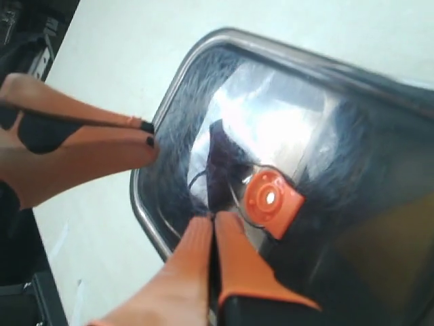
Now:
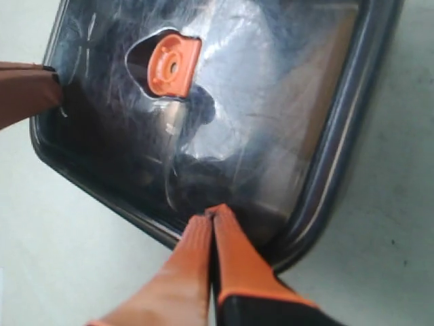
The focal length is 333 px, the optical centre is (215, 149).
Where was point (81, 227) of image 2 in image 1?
hidden
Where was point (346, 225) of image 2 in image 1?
out of view
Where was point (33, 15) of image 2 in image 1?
[157, 71]
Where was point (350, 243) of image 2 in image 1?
out of view
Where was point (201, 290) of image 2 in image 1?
on the gripper
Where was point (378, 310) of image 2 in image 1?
out of view
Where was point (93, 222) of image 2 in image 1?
hidden
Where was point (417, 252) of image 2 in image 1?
out of view
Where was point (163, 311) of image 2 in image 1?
on the gripper
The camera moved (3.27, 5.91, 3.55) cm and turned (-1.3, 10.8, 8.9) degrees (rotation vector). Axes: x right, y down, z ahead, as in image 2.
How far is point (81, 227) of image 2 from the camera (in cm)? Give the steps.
Match in image 1: hidden, so can't triangulate
Depth ≈ 27.9 cm
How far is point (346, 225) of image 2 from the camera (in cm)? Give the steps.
Match in image 1: out of view, so can't triangulate
Depth ≈ 15.8 cm
